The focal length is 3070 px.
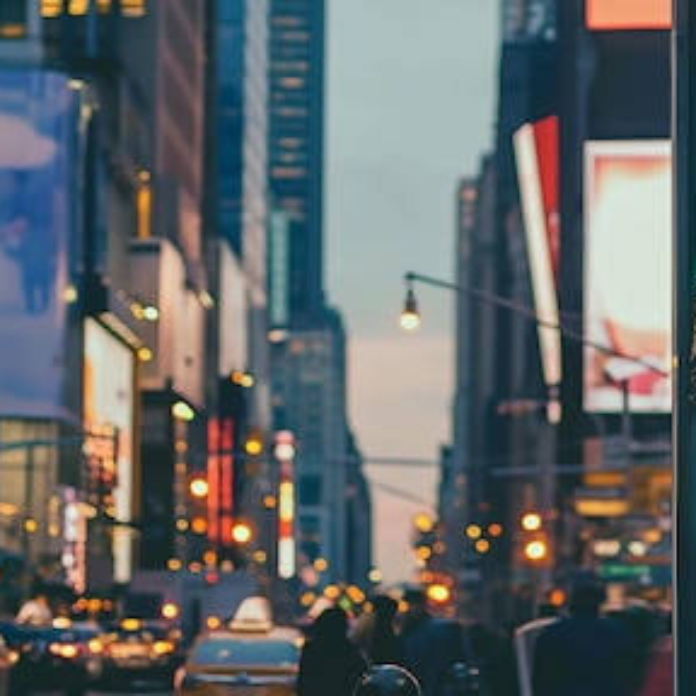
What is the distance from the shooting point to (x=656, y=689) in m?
16.7

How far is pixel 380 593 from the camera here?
926 inches

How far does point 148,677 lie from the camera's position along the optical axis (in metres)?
75.6

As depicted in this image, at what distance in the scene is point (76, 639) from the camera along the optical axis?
66.6 m

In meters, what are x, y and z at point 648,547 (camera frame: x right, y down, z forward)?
(6.96, 4.61, 70.82)

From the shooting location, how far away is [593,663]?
18103 mm

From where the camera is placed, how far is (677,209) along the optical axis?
10.7 meters

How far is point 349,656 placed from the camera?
23137mm

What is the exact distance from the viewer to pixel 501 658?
145 ft

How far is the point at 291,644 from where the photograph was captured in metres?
38.4

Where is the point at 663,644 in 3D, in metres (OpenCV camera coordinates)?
(1.78, 1.67, 17.28)
